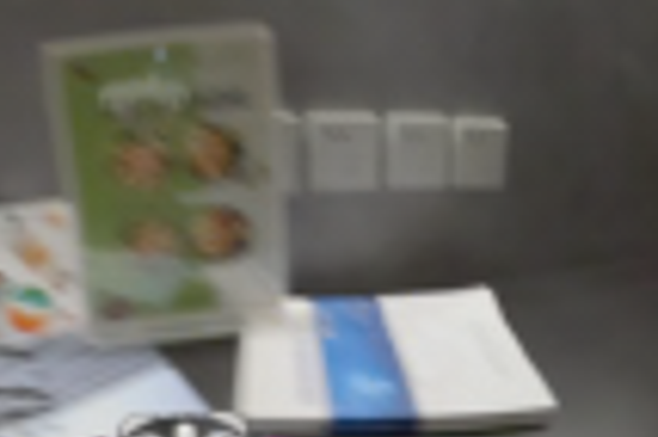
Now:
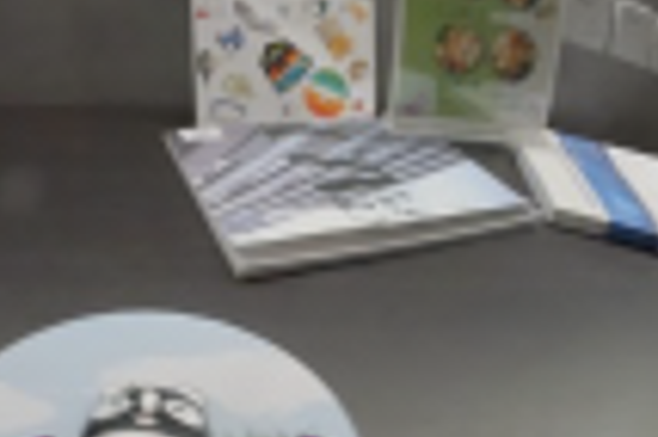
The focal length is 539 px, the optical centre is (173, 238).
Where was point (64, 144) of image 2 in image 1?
out of view
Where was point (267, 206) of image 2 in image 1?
out of view
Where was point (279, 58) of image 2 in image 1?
out of view
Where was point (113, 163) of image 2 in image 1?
out of view
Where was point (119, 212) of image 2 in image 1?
out of view
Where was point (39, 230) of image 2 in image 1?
out of view
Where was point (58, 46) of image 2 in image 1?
out of view
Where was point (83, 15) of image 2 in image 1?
out of view
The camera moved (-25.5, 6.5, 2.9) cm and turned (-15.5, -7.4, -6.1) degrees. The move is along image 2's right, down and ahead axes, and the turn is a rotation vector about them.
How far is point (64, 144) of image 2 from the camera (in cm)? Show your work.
Same point in image 1: out of view, so can't triangulate
Depth ≈ 55.1 cm
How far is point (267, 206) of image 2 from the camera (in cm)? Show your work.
Same point in image 1: out of view, so can't triangulate
Depth ≈ 41.9 cm
